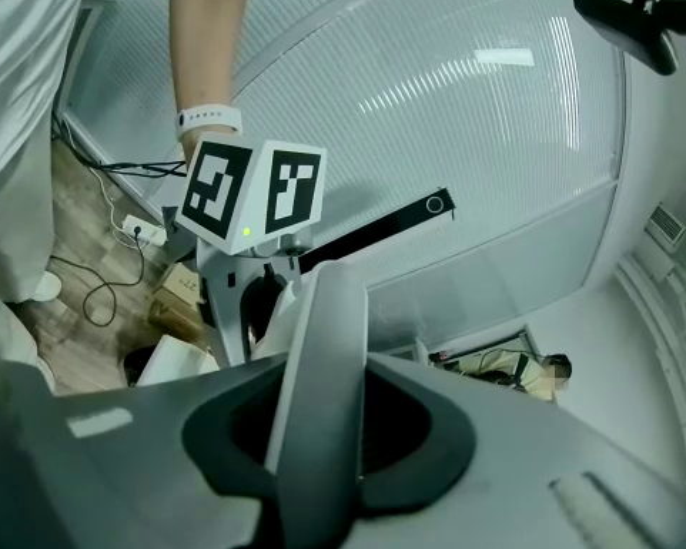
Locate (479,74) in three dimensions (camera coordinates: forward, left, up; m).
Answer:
(0.499, -0.493, 0.672)

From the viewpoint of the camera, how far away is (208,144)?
100mm

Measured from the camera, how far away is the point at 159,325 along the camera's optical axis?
81.4 centimetres

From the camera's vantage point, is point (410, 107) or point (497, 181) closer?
point (410, 107)

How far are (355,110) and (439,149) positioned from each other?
357 mm

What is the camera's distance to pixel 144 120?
560 millimetres

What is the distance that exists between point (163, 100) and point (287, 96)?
517 mm

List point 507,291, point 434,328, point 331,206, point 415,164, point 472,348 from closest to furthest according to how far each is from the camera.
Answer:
1. point 415,164
2. point 331,206
3. point 507,291
4. point 434,328
5. point 472,348

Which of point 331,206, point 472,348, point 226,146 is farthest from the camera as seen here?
point 472,348

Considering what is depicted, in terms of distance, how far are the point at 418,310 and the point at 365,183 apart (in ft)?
3.493

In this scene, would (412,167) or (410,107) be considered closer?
(410,107)

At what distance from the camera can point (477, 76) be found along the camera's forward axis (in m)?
0.505

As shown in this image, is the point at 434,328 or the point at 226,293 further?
the point at 434,328

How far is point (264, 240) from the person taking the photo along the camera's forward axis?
0.403 ft

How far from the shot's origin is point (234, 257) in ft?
0.481

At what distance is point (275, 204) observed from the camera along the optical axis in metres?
0.117

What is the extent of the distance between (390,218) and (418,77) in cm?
50.3

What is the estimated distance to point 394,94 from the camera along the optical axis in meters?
0.583

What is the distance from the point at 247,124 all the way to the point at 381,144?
0.513 metres

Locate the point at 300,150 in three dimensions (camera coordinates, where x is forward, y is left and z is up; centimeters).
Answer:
(11.3, 2.5, 7.3)

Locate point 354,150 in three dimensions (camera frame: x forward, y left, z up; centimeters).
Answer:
(73.6, -4.7, 46.6)

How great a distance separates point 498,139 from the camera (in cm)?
66.8

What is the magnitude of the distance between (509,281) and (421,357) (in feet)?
3.133
